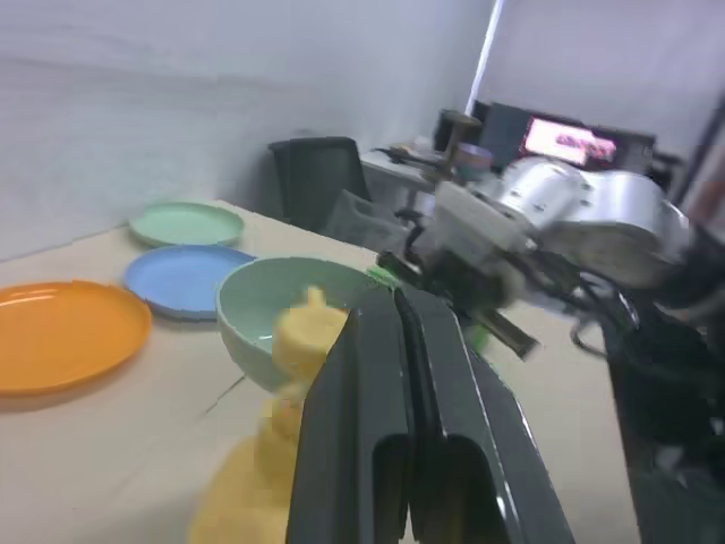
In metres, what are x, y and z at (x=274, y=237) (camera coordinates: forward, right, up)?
(0.856, -0.168, 0.069)

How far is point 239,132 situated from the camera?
897mm

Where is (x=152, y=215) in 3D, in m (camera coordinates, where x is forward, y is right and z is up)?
(0.749, -0.354, 0.098)

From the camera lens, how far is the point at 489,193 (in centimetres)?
28.0

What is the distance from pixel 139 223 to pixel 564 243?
66.1 cm

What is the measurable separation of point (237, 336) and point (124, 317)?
390mm

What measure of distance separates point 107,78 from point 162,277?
29.6 cm

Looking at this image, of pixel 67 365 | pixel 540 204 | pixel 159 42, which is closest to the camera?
pixel 540 204

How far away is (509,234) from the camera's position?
0.260 m

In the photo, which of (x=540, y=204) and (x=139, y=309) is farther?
(x=139, y=309)

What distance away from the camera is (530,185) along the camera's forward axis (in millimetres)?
283

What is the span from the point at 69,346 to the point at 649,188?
549mm

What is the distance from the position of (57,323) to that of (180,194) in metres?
0.372

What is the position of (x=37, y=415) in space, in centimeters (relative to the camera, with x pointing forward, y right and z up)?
(39.6, -29.1, -12.7)

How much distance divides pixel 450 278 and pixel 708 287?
0.184 meters

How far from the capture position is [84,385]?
0.433 metres

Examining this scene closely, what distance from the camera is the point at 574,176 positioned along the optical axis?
0.299 meters

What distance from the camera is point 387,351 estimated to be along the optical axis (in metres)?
0.069

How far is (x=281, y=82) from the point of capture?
951 millimetres

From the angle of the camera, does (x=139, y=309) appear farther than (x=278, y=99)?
No

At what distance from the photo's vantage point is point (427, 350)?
6.8 cm

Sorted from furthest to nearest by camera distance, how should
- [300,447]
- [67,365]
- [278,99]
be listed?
[278,99]
[67,365]
[300,447]
